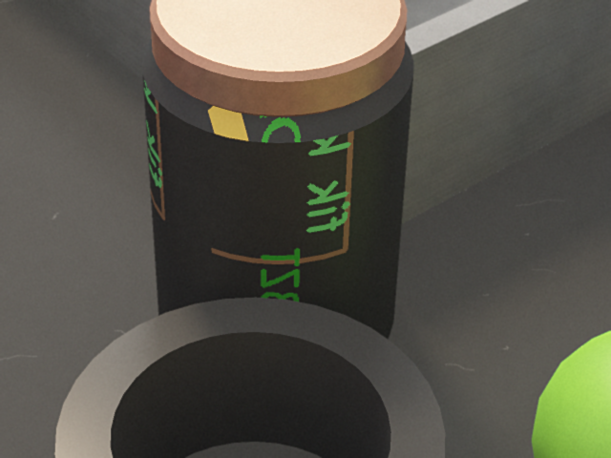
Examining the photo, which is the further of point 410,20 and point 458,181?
point 410,20

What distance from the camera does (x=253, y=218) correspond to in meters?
0.416

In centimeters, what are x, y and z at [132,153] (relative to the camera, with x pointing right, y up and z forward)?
(-6.7, 2.9, 56.6)

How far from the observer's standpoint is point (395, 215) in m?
0.445

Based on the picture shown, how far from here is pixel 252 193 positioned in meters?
0.409

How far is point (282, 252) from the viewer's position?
16.66 inches

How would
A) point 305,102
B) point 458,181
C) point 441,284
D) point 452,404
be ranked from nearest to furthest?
point 305,102 → point 452,404 → point 441,284 → point 458,181

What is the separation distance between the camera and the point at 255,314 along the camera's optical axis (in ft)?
1.407

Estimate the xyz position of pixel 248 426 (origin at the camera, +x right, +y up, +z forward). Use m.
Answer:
(-0.018, -0.061, 0.450)

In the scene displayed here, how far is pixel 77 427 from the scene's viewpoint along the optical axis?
39.4cm

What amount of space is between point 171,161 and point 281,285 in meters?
0.050

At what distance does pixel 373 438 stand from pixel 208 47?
0.398 feet

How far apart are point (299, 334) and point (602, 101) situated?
219 mm

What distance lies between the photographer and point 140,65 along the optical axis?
60.0cm

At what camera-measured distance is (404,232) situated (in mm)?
532

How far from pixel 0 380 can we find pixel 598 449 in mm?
196

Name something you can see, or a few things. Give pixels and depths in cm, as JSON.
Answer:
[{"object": "jar", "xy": [279, 152], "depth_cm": 39.9}]

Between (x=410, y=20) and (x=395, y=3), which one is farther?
(x=410, y=20)
